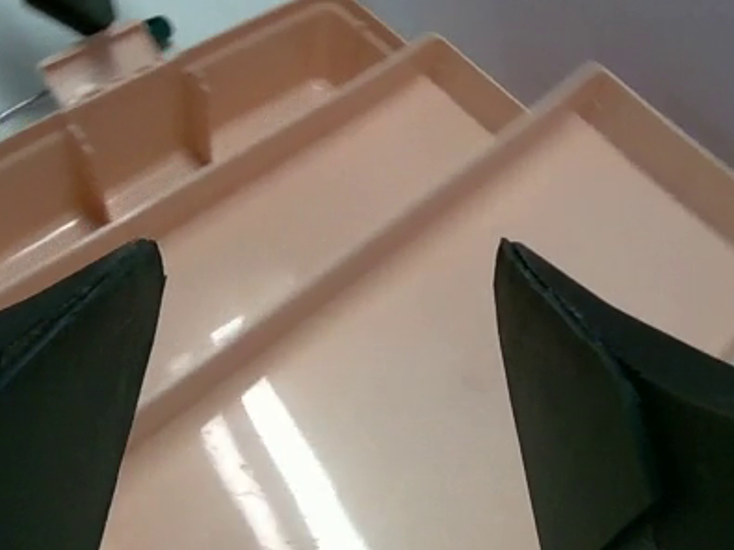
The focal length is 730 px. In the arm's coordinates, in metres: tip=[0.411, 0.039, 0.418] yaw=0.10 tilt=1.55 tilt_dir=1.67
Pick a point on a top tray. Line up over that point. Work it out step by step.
Top tray: at (459, 335)
Where the gripper would land: (260, 509)
Gap right in the picture ≈ 0.093 m
Gap up in the picture ≈ 0.087 m
Picture right, in the arm's axes = (cos(yaw), sin(yaw)) = (cos(0.10), sin(0.10)) = (0.995, 0.100)
Picture up, in the arm's axes = (-sin(yaw), cos(yaw)) = (-0.100, 0.995)
Move = gap right · picture right + gap up · picture up = 0.093 · (0.995, 0.100) + 0.087 · (-0.100, 0.995) = (0.084, 0.096) m
Goal = tip + move = (0.411, 0.039) + (0.084, 0.096) = (0.495, 0.135) m
Length of the move = √(0.084² + 0.096²) = 0.128 m
Lined up to begin with (within 0.02 m)? 0.128 ≥ 0.02, so no
